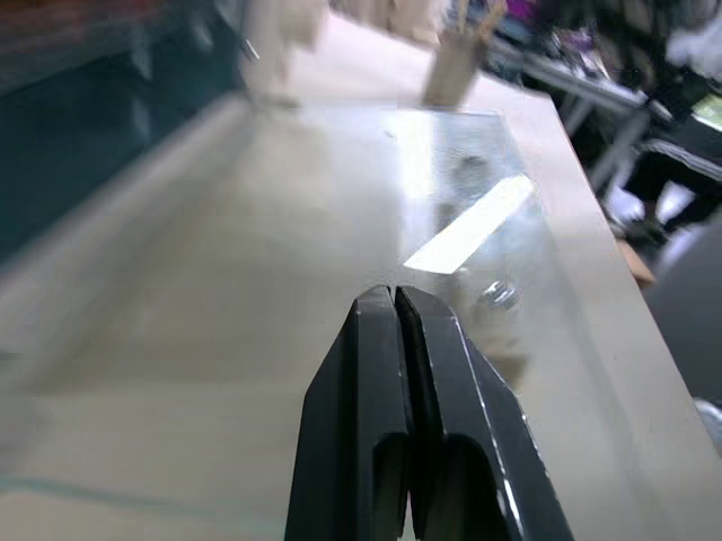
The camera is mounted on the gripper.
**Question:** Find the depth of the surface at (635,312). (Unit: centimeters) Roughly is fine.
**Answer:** About 28 cm

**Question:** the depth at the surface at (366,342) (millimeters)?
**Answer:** About 72 mm

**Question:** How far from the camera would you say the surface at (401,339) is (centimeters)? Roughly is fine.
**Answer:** About 7 cm

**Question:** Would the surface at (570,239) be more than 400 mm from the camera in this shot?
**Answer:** Nope

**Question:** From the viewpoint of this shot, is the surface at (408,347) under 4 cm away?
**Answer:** Nope

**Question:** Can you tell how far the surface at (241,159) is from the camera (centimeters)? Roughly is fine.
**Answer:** About 29 cm

